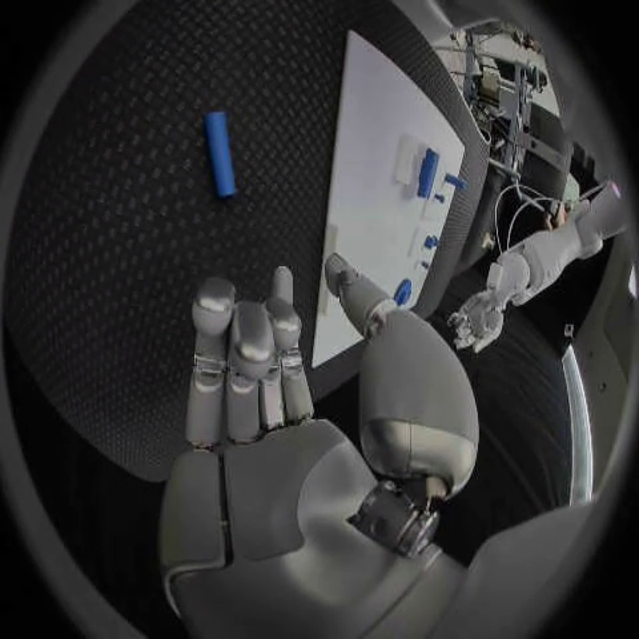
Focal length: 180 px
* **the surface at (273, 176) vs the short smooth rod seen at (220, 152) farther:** surface at (273, 176)
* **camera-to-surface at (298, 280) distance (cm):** 21.4
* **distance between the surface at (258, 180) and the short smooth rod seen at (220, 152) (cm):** 4.3
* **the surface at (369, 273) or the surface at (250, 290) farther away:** surface at (369, 273)
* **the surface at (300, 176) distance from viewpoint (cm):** 15.1
